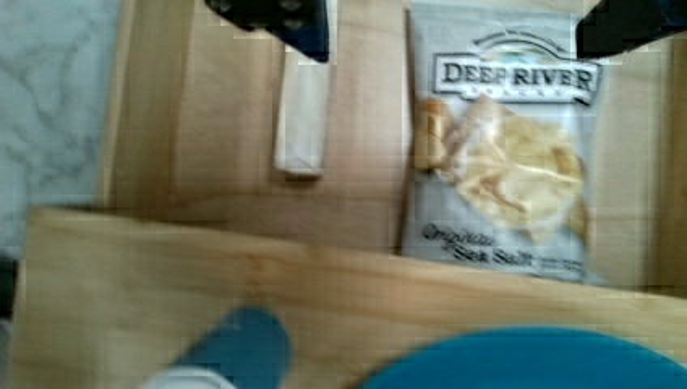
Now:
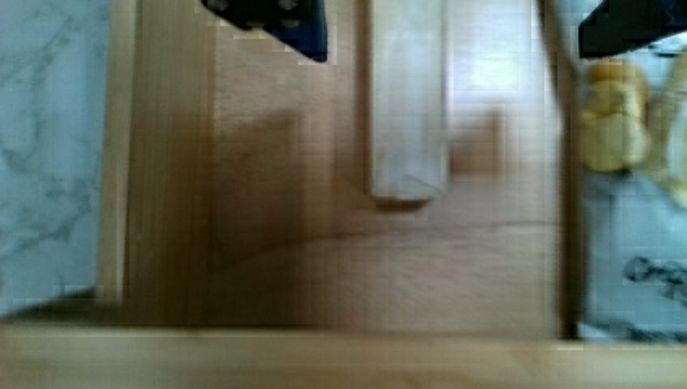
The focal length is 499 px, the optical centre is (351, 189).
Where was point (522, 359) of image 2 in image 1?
[310, 253]
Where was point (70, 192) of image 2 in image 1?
[81, 145]
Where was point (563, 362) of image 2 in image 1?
[330, 256]
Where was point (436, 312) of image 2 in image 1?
hidden
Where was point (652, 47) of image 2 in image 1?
[459, 93]
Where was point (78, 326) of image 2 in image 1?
[82, 212]
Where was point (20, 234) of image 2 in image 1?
[43, 170]
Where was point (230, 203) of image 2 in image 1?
[187, 164]
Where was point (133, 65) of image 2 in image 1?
[128, 74]
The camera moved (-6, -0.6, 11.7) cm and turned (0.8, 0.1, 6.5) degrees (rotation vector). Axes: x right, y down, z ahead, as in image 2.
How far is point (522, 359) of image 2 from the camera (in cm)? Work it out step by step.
In image 1: (310, 253)
Lens distortion: small
Without the rotation = (310, 253) rotated by (-0.8, -0.1, -6.5) degrees = (317, 264)
Parallax in x = 317 - 522 = -205 px
Pixels from centre = 317 - 351 = -34 px
Depth = (focal length * move right - pixels from centre * move ahead) / parallax = (499 * (-6) - (-34) * 11.7) / (-205) = (-2994 - (-397.8)) / (-205) = -2596.2 / (-205) = 12.7 cm
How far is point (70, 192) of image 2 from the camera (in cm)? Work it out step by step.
In image 1: (81, 145)
Lens distortion: small
Without the rotation = (81, 145) rotated by (-0.8, -0.1, -6.5) degrees = (77, 183)
Parallax in y = 183 - 192 = -9 px, too small to triangulate
Estimated depth: about 26.3 cm
